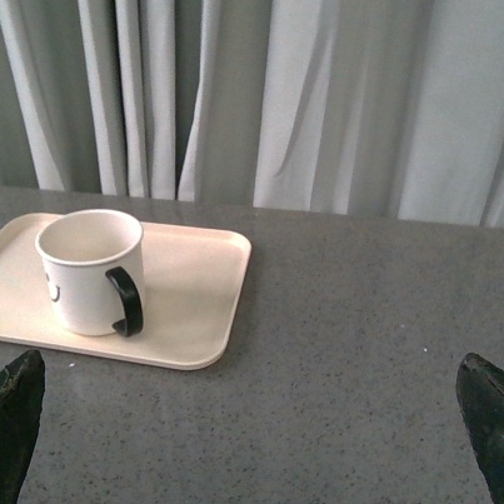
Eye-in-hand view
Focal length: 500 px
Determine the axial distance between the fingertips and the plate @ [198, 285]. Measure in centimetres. 36.7 cm.
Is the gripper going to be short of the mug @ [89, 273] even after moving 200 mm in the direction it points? Yes.
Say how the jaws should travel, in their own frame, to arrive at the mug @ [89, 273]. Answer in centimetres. 10.7 cm left, 14.7 cm down, 26.8 cm forward.
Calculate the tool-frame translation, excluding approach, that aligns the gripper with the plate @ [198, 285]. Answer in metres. 0.022 m left, 0.224 m down.
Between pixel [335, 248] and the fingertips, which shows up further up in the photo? Pixel [335, 248].
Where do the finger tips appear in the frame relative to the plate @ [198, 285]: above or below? Below.
